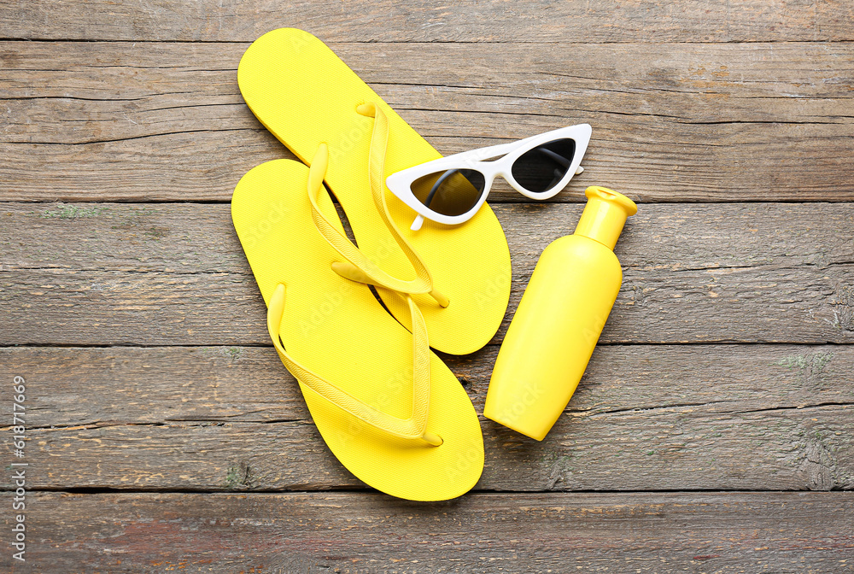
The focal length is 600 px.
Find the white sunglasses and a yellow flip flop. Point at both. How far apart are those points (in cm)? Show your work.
White sunglasses: at (482, 166), depth ≈ 40.8 cm
Yellow flip flop: at (354, 348), depth ≈ 41.3 cm
Difference across the image ≈ 15.2 cm
Depth difference = 41.3 − 40.8 = 0.5 cm
Distance = √(difference across the image² + depth difference²) = √(15.2² + 0.5²) = 15.2 cm
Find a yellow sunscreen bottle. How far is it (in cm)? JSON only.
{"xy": [560, 319], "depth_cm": 38.0}
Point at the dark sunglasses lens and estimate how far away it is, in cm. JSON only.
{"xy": [450, 190], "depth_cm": 41.0}
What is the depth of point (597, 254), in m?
0.380
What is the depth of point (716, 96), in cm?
43.2
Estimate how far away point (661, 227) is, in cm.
42.1
